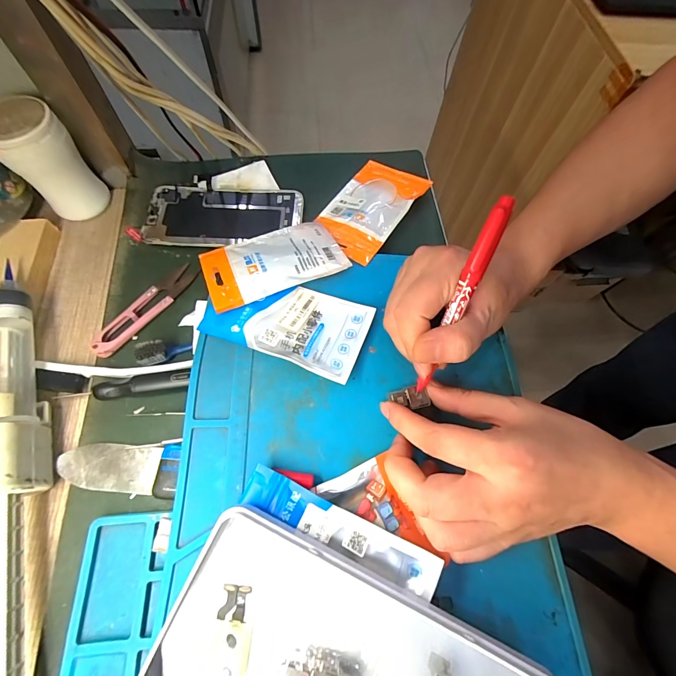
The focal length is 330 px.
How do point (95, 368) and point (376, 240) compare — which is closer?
point (95, 368)

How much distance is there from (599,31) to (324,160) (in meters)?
0.444

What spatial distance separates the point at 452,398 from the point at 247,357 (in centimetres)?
14.9

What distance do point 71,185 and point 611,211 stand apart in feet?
1.470

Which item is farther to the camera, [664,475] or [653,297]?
[653,297]

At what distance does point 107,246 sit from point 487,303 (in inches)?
12.96

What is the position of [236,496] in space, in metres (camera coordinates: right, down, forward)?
(-0.066, 0.103, 0.216)

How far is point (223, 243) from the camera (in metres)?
0.307

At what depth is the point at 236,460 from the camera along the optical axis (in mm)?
224

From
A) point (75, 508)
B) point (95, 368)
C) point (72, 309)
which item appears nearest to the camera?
point (75, 508)

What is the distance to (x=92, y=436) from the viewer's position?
0.239 meters

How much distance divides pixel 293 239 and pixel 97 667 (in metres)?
0.311

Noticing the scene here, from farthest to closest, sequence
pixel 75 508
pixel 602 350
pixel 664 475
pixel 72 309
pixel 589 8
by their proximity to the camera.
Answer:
pixel 602 350 → pixel 589 8 → pixel 72 309 → pixel 75 508 → pixel 664 475

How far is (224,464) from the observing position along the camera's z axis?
0.224m

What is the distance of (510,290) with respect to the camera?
0.231 meters

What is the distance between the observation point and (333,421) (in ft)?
0.783

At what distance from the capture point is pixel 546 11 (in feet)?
1.852

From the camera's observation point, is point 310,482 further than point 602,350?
No

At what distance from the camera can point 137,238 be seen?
30.7cm

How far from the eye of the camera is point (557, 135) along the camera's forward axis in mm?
531

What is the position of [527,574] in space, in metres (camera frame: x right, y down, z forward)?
(0.120, 0.149, 0.211)

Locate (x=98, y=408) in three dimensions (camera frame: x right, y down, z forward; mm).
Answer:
(-177, 52, 247)

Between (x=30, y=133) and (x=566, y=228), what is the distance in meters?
0.407
